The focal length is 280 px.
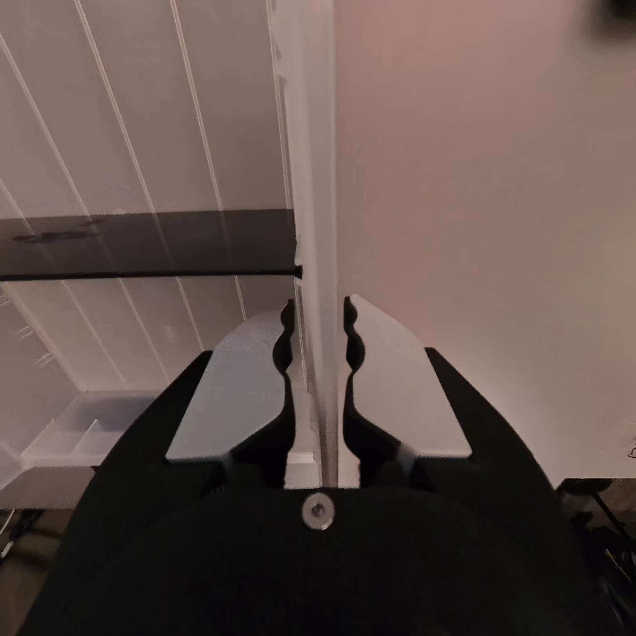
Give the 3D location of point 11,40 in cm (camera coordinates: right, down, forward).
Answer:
(-11.8, -10.8, 10.9)

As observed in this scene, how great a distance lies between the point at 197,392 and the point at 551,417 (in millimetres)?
282

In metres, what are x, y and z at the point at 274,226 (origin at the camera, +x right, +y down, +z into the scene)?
(-0.019, -0.040, 0.122)

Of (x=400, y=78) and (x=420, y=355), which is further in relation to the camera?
(x=400, y=78)

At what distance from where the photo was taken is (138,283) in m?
0.167

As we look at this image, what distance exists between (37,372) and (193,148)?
7.18 inches

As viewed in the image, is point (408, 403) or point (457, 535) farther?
point (408, 403)

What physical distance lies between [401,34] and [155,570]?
0.558 feet

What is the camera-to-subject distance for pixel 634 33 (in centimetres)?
10.3

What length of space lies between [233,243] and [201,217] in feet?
0.133

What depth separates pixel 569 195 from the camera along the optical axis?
0.135 metres

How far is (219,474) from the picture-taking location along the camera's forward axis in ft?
0.207

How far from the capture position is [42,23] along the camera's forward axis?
0.106 metres

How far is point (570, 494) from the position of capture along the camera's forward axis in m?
1.616

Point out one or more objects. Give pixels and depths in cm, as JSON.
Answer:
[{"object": "flat dark panel", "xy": [142, 238], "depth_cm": 11.9}, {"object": "bin wall", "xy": [315, 202], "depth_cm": 7.1}, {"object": "pale tabletop", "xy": [493, 202], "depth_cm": 13.8}]

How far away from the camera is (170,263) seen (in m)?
0.100

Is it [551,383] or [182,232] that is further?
[551,383]

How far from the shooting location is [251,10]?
0.102 m
